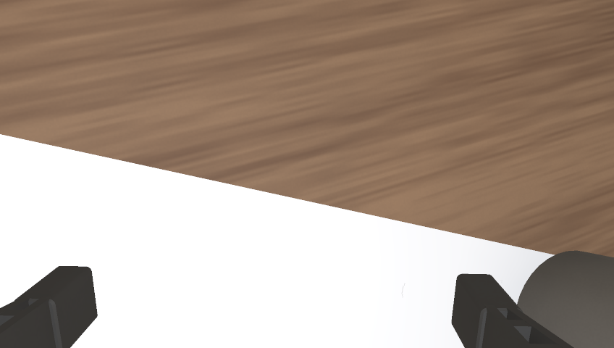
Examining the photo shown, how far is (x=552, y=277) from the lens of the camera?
17.4 cm

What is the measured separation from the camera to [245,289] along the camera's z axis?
150mm

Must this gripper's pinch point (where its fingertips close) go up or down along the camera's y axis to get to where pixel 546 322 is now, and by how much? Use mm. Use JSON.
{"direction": "down", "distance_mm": 26}

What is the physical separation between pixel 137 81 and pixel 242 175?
5.0 centimetres

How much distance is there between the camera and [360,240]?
162 mm

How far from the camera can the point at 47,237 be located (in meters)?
0.133

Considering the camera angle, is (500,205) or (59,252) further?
(500,205)

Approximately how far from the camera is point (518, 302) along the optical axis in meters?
0.181

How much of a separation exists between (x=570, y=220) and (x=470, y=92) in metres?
0.080

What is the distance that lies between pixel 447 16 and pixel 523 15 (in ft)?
0.133

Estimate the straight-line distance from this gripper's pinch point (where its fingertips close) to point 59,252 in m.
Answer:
0.077

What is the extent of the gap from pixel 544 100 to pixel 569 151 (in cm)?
2.8

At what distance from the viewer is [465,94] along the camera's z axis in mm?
175

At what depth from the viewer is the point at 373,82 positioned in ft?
0.538

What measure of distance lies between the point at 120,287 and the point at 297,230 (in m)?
0.066

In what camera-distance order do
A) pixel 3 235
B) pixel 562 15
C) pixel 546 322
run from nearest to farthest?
pixel 3 235 < pixel 546 322 < pixel 562 15

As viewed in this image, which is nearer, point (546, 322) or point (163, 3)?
point (163, 3)

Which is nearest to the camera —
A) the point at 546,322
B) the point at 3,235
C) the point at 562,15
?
the point at 3,235

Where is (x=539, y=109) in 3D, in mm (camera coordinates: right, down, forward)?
(108, -30, 185)

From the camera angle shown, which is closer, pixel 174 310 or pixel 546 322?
pixel 174 310

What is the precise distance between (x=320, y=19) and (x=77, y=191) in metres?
0.109

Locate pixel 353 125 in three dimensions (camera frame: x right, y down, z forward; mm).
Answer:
(19, -20, 162)

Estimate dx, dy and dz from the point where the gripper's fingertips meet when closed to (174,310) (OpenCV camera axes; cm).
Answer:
(-3.8, 1.4, 2.9)

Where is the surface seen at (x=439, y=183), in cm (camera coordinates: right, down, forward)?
(5.7, 0.4, 17.2)

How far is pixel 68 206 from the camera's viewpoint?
0.135 meters

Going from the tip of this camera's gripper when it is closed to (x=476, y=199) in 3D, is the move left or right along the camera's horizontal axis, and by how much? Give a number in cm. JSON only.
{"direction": "right", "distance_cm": 8.4}

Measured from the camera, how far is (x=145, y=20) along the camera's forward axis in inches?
5.58
